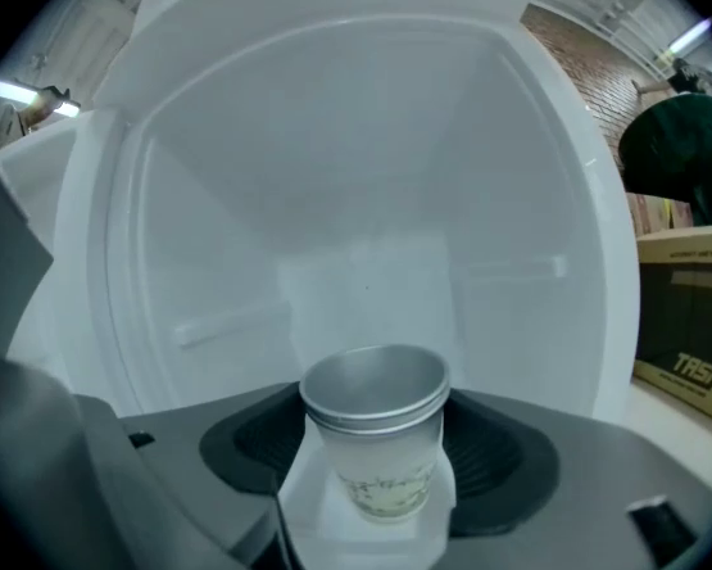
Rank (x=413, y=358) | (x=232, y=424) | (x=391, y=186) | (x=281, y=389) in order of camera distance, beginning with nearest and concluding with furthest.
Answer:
(x=232, y=424), (x=281, y=389), (x=413, y=358), (x=391, y=186)

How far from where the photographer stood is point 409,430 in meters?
0.060

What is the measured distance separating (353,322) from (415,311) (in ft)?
0.249

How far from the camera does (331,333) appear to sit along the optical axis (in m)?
0.241

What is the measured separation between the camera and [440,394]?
67 mm

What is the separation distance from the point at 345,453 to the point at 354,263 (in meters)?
0.189

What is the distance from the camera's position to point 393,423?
0.193ft

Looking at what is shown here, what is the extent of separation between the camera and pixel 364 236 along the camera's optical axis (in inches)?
8.79

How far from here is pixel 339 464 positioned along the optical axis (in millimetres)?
71

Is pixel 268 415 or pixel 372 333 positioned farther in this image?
pixel 372 333

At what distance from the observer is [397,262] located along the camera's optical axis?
0.219 m

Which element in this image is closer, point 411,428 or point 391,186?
point 411,428

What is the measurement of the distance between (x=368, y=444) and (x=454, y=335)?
180 mm

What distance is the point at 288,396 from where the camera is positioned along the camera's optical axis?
71mm

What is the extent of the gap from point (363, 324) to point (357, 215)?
0.130 m

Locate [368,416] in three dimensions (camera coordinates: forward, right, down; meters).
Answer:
(0.060, 0.004, 0.046)

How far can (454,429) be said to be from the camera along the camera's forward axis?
6.4cm

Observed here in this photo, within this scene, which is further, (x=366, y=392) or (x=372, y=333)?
(x=372, y=333)

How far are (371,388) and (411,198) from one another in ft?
0.639

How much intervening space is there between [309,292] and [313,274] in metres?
0.024

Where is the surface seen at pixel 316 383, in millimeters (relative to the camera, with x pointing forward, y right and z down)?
(91, -21, 50)

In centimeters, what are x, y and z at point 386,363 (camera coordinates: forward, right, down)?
(10.1, 1.7, 4.4)

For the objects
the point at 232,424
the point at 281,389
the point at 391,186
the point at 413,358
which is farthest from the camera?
the point at 391,186
